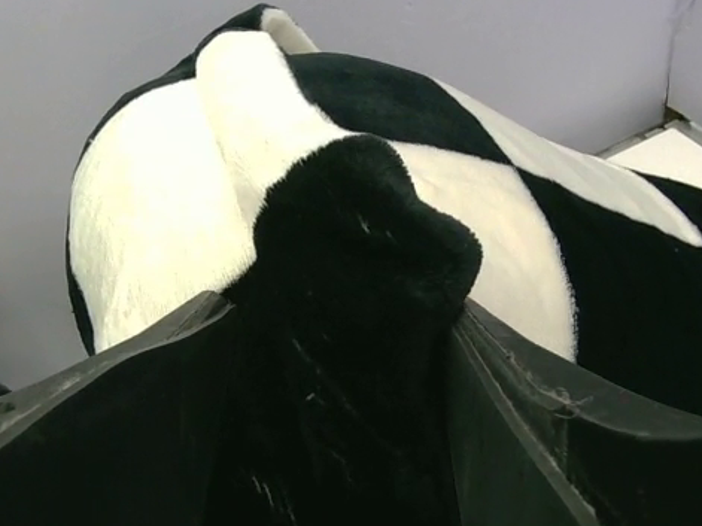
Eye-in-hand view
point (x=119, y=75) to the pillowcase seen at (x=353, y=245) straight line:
43.7 centimetres.
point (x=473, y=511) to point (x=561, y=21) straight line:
60.1 centimetres.
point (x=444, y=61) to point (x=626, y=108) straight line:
25.9 centimetres.
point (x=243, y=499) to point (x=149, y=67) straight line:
43.4 centimetres.
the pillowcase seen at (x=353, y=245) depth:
11.4 centimetres.
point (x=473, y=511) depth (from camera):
11.4 centimetres.
